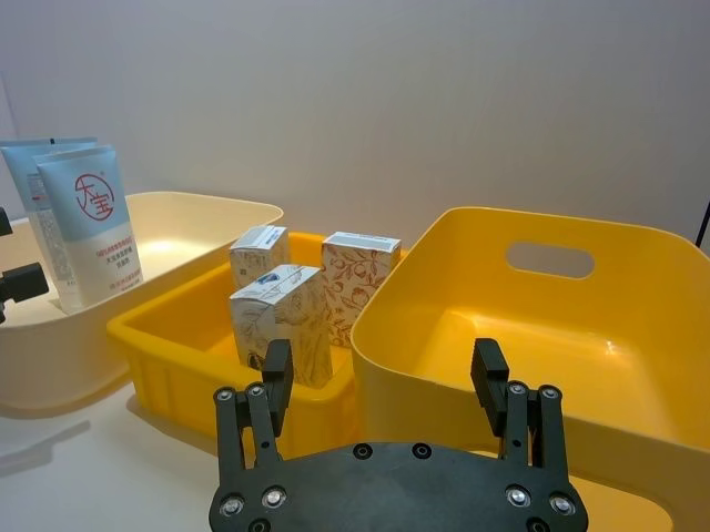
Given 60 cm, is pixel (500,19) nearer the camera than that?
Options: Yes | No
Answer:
Yes
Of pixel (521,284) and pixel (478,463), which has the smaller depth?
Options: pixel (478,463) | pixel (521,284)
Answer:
pixel (478,463)
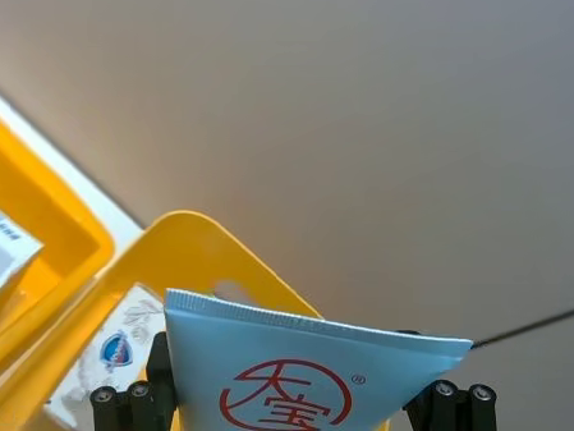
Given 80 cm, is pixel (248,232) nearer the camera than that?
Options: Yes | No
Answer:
Yes
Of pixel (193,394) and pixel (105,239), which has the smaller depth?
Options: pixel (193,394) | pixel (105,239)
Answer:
pixel (193,394)
